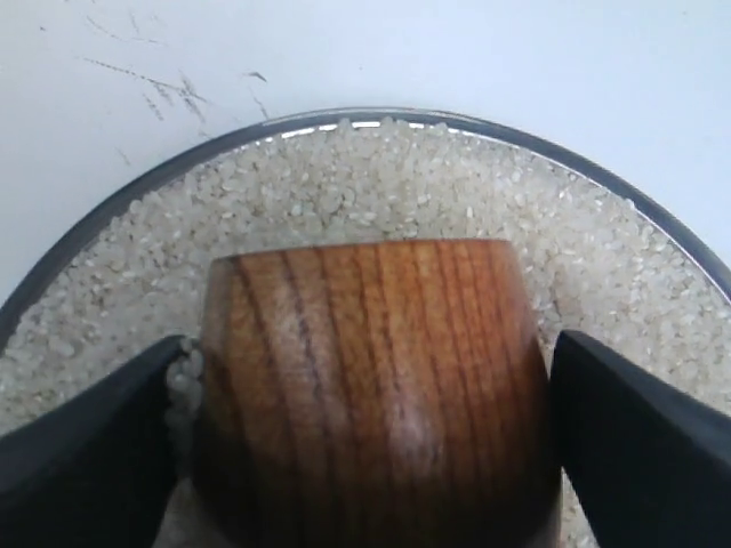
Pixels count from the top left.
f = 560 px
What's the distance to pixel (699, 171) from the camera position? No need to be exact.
22 cm

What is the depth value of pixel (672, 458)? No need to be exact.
8 cm

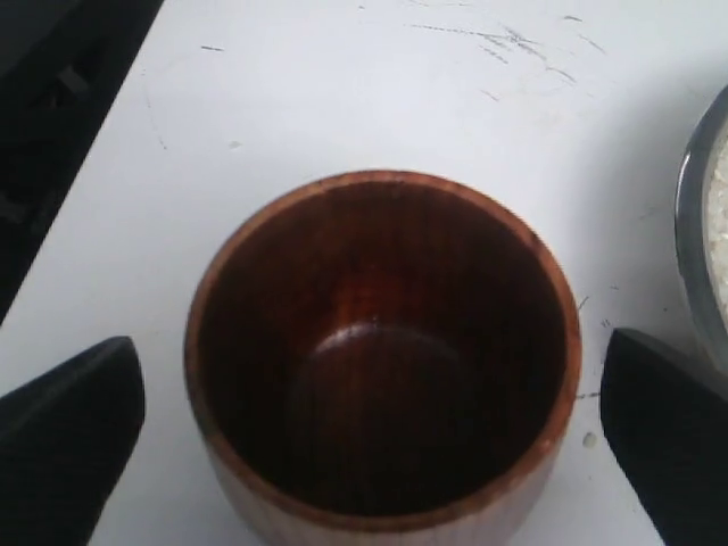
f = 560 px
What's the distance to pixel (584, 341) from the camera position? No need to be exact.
17 cm

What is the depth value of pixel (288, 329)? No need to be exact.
14 cm

